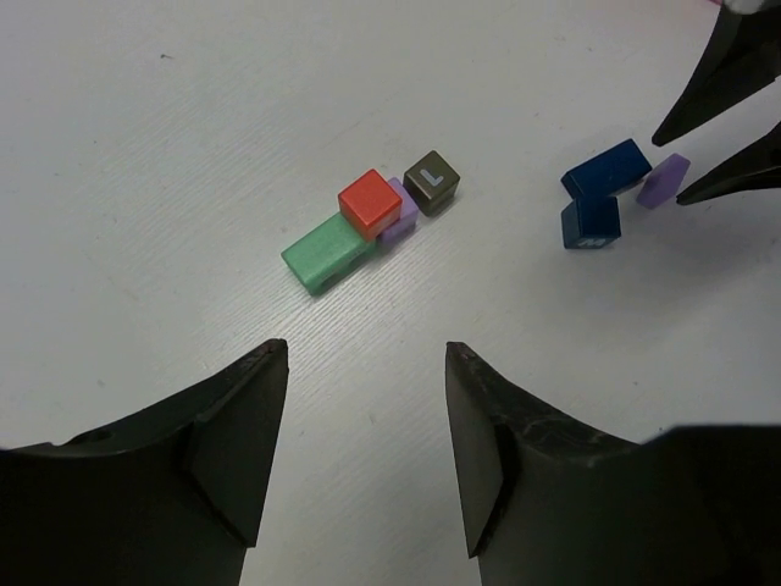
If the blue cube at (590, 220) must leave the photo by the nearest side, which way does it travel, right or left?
right

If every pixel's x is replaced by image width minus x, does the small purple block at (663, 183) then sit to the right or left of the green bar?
left

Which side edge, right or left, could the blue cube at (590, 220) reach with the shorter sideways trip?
right

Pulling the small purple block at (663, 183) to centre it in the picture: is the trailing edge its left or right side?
right

